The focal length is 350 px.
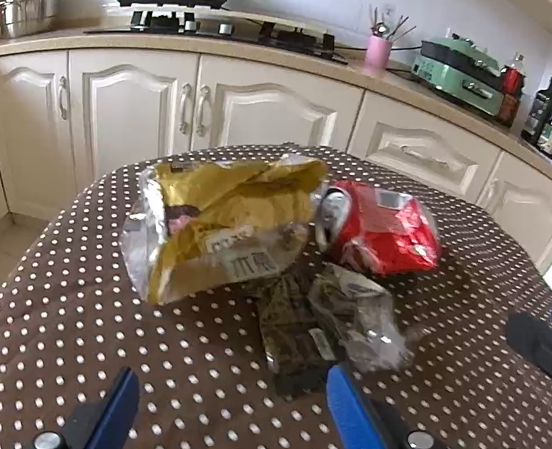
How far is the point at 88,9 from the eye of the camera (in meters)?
1.182

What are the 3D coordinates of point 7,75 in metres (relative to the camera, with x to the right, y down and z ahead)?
(-0.858, -0.555, 0.833)

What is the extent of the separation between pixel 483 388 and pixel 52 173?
1.290 meters

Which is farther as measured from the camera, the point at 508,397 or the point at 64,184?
the point at 64,184

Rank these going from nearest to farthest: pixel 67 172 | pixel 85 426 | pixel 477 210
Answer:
pixel 85 426 < pixel 477 210 < pixel 67 172

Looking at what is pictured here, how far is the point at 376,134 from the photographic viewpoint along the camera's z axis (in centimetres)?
85.1

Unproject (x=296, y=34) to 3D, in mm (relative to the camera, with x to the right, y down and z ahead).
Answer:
(83, -616, 1007)

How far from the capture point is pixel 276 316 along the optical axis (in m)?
0.196

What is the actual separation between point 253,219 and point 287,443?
122 mm

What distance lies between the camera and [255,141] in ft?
2.984

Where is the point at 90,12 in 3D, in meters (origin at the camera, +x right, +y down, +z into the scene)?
(-0.766, -0.998, 1.191)

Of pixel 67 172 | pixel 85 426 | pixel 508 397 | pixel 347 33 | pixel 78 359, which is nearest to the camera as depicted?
pixel 85 426

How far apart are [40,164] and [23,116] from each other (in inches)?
7.54

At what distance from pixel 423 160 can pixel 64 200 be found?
1178 mm

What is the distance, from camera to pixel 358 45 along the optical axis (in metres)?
1.201

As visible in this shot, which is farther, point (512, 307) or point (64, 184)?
point (64, 184)

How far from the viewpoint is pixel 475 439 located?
162 mm

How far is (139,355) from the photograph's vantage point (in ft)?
0.552

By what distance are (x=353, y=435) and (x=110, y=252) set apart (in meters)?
0.207

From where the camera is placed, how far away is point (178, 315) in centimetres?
19.8

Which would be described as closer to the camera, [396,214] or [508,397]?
[508,397]

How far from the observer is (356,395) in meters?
0.093

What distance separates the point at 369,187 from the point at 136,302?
217 mm
